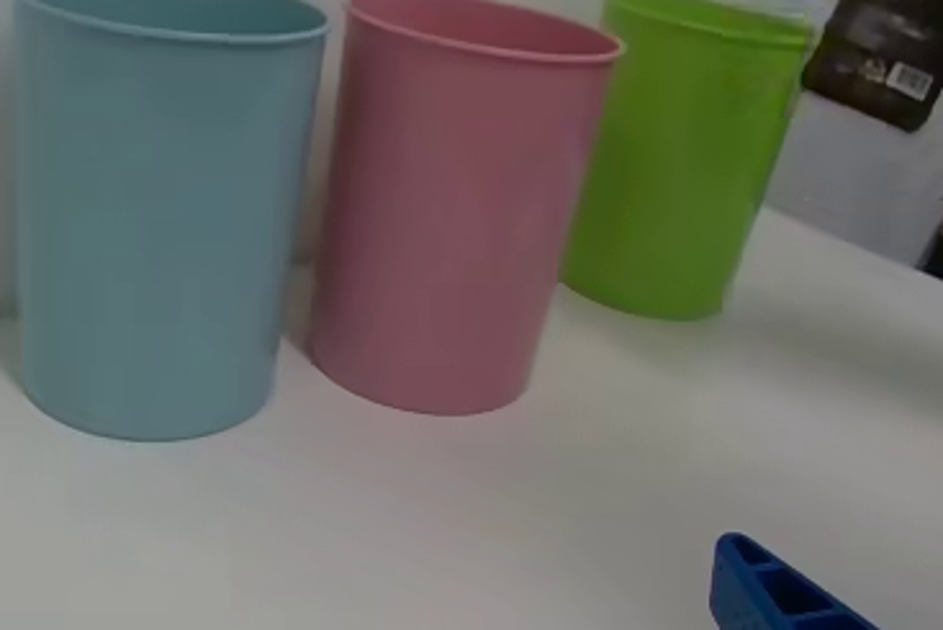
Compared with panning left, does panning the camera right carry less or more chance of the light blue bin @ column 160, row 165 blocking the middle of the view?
less
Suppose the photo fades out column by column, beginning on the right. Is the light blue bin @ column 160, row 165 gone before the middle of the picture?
no
